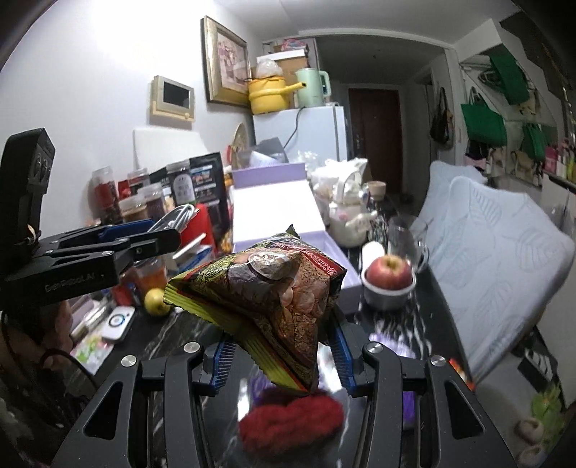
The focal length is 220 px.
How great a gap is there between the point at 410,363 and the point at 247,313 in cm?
7.1

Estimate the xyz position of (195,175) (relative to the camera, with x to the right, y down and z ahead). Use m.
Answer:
(-0.243, -0.196, 0.560)

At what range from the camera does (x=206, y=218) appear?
0.517 metres

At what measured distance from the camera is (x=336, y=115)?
1.008 m

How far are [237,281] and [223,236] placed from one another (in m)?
0.561

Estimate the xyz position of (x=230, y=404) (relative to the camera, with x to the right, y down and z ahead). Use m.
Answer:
(-0.067, 0.202, 0.224)

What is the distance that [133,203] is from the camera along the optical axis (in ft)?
1.157

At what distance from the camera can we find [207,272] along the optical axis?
0.087 meters

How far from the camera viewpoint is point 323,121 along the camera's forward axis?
3.403 feet

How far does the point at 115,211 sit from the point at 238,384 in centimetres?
47.8

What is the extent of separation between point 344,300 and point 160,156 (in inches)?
26.23

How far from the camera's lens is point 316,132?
1.073 m

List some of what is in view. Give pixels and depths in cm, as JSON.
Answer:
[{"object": "puffed snack bag", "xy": [266, 291], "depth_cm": 8.4}]

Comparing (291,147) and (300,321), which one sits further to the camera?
(291,147)

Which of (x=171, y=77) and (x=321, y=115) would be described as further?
(x=321, y=115)

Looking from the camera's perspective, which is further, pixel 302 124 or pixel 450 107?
pixel 450 107

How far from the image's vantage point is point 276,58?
102.6cm

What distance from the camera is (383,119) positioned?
3.093 m
